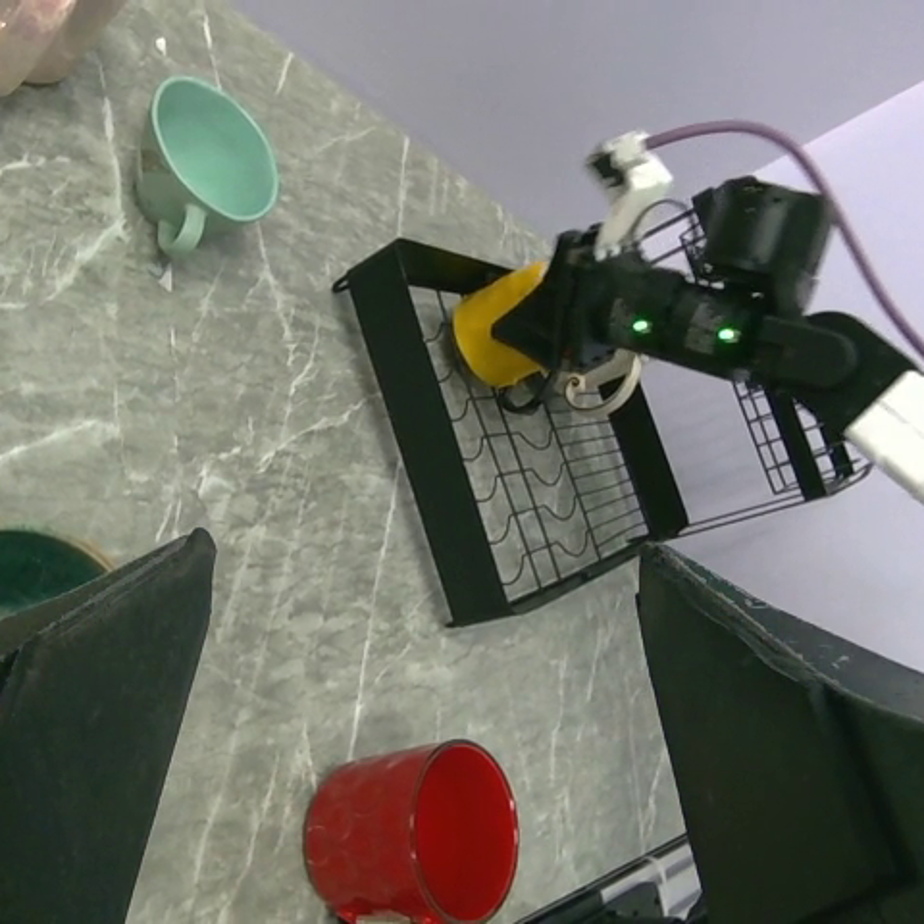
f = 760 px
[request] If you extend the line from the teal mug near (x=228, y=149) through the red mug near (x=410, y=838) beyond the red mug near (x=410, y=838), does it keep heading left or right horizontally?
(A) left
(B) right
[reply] B
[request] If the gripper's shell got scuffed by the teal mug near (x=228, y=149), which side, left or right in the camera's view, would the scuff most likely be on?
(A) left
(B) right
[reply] A
